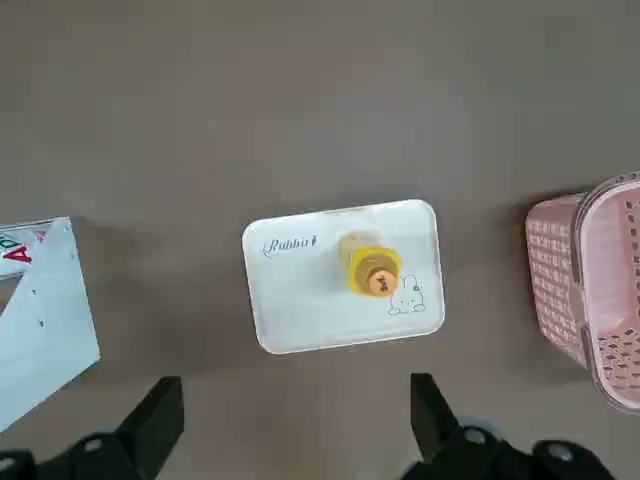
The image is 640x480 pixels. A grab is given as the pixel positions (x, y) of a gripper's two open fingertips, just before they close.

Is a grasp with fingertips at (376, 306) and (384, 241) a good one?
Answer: Yes

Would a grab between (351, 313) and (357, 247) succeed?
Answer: No

